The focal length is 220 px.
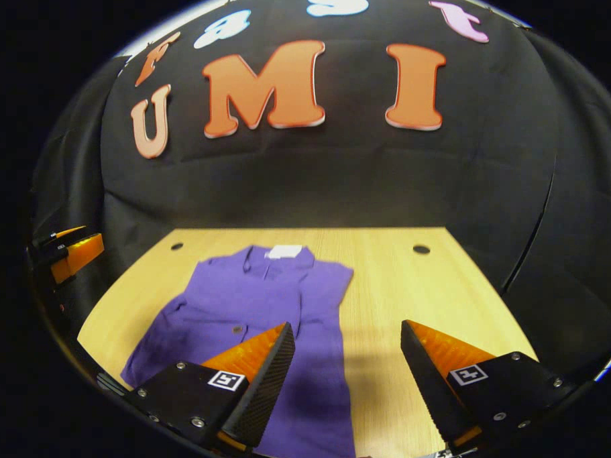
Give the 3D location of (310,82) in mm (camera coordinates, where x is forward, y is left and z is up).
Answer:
(411, 8, 402)

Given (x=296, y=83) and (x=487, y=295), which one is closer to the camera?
(x=487, y=295)

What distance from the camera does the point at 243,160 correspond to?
0.583 m

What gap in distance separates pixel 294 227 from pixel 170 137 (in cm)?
56.8

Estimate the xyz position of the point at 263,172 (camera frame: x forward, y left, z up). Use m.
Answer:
(0.604, 0.125, 0.187)

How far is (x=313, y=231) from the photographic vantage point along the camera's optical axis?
72.7 centimetres

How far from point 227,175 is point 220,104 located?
0.252 metres

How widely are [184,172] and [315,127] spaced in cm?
46.3

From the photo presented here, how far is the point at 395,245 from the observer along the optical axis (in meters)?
0.601

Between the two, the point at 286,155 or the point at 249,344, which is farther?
the point at 286,155

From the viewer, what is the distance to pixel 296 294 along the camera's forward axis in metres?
0.430

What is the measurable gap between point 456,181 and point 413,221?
0.690 ft

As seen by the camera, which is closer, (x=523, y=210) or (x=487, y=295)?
(x=487, y=295)

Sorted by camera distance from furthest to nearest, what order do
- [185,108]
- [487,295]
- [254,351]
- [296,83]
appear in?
[185,108] → [296,83] → [487,295] → [254,351]

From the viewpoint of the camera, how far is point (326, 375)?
0.246 m

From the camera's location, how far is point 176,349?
27.5cm

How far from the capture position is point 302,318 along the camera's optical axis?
1.202 ft

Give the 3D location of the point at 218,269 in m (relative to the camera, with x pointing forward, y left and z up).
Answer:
(0.531, 0.234, -0.117)

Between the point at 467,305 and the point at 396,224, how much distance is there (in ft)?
1.292

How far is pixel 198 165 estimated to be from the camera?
60.9 centimetres

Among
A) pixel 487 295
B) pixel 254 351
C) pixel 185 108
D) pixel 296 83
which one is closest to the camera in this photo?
pixel 254 351

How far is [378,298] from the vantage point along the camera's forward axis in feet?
1.331

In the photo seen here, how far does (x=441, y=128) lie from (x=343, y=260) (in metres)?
0.490
